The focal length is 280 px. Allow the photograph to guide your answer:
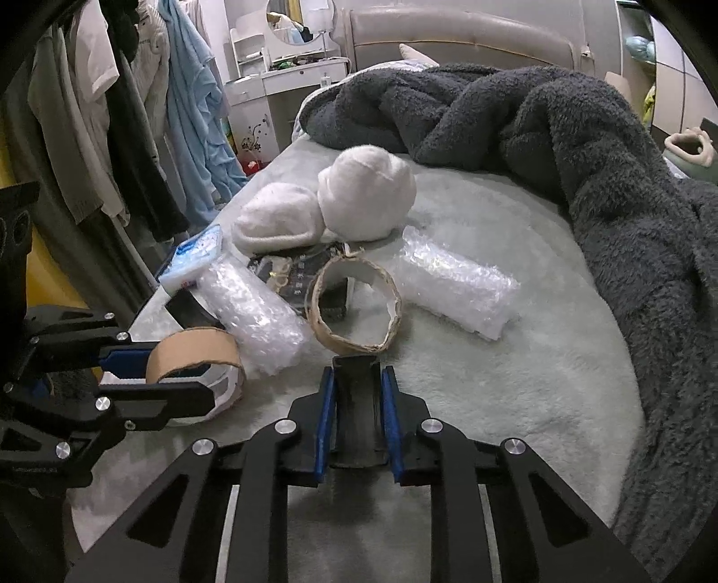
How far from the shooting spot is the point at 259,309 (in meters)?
0.115

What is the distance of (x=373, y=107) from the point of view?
0.316m

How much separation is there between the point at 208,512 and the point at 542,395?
14.4 cm

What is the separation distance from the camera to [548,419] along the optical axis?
10.0cm

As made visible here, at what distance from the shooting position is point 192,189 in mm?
963

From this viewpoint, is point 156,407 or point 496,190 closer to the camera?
point 156,407

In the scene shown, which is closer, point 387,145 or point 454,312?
point 454,312

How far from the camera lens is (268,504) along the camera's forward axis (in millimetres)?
48

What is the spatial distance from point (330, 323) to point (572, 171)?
0.793 feet

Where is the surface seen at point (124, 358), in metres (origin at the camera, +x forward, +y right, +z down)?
(0.095, -0.111, 0.027)

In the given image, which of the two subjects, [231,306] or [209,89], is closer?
[231,306]

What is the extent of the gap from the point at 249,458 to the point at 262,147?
1823mm

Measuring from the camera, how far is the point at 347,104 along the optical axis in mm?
321

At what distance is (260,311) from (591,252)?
240 millimetres

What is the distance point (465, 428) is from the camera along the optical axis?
0.351 feet

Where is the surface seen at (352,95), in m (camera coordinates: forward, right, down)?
(0.306, -0.009, -0.289)

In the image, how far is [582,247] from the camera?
178 mm

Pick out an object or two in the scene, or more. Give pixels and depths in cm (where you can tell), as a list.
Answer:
- black printed wrapper (292,274): 16.3 cm
- torn cardboard ring (355,310)
- dark grey fleece blanket (606,157)
